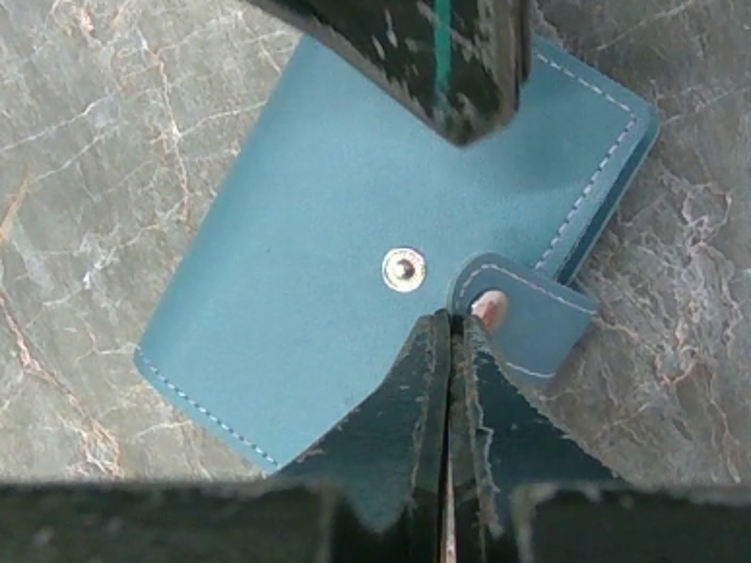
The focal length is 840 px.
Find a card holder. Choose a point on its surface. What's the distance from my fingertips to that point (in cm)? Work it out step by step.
Where the fingertips would meet: pixel (450, 332), depth ≈ 15.0 cm
Card holder: pixel (369, 224), depth ≈ 16.7 cm
Ahead = object depth - fingertip depth = 16.7 - 15.0 = 1.7 cm
Right of the fingertips ≈ -1.6 cm
Down from the fingertips ≈ -1.9 cm
Distance = √(ahead² + right² + down²) = √(1.7² + (-1.6)² + (-1.9)²) = 3.0 cm
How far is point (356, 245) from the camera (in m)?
0.17
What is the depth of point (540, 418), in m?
0.10
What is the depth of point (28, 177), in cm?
20.7
